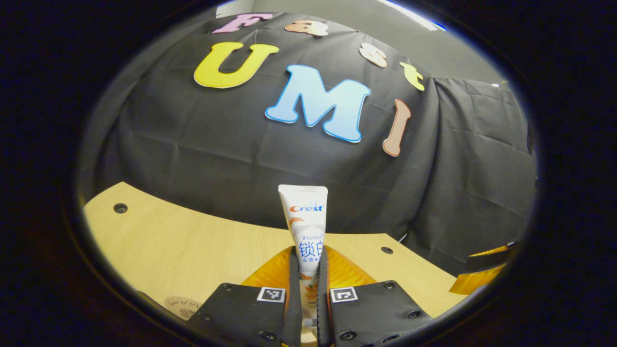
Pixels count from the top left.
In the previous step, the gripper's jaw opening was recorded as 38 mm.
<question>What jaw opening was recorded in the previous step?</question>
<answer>38 mm.</answer>
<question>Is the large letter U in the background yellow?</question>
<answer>Yes, it is yellow.</answer>
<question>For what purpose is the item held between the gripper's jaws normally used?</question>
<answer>Cleaning teeth.</answer>
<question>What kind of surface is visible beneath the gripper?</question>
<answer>A light wood-coloured tabletop.</answer>
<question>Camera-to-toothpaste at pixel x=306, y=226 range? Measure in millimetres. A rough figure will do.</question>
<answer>110 mm</answer>
